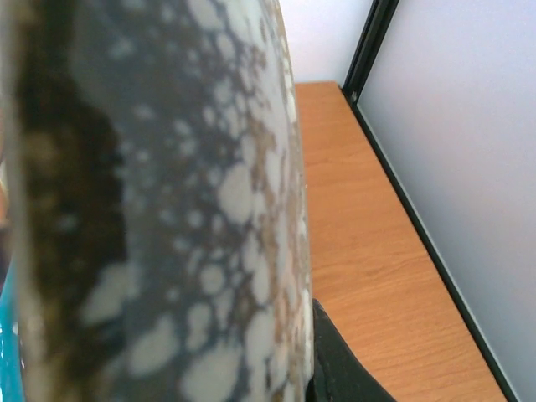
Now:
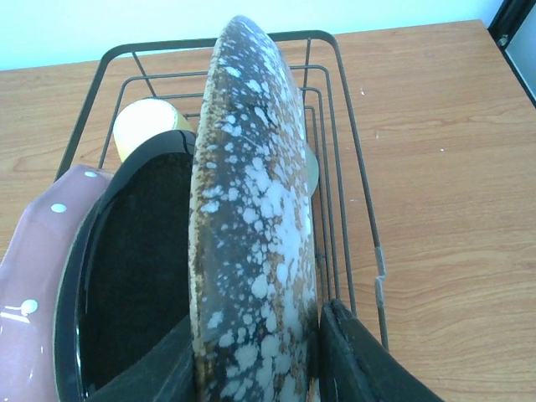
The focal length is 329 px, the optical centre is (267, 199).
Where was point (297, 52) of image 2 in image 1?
hidden
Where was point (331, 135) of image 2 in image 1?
hidden
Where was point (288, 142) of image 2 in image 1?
moved
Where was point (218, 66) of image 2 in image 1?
moved
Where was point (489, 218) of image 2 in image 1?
[341, 239]
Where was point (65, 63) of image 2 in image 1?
out of view
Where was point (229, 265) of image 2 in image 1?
moved
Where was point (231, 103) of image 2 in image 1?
moved
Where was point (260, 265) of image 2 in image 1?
moved
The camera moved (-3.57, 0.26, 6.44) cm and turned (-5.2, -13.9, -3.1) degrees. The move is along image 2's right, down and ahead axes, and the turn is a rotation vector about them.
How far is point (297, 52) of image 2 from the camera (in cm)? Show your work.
In image 1: hidden, so can't triangulate
Depth by eye ≈ 50.0 cm
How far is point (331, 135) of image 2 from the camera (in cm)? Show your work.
In image 1: hidden, so can't triangulate
Depth by eye ≈ 42.0 cm
